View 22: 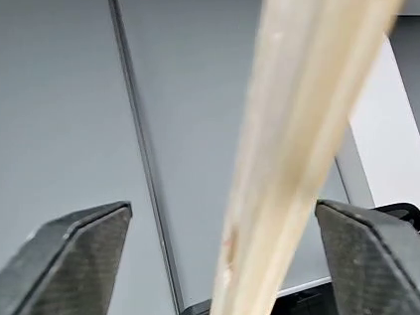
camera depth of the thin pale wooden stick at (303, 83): 2.6 inches
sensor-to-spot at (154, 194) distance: 58.9 inches
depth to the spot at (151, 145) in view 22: 61.4 inches
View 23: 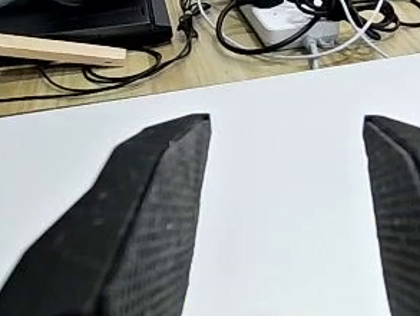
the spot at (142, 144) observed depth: 3.1 inches
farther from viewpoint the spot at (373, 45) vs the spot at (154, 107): the spot at (373, 45)
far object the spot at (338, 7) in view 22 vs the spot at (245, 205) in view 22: the spot at (245, 205) in view 22
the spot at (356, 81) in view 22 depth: 2.6 inches
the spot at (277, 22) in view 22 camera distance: 2.8 inches
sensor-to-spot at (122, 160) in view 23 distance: 3.0 inches
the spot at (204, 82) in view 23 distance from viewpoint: 18.4 inches
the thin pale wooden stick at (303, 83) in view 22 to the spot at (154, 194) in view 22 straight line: 58.1 inches
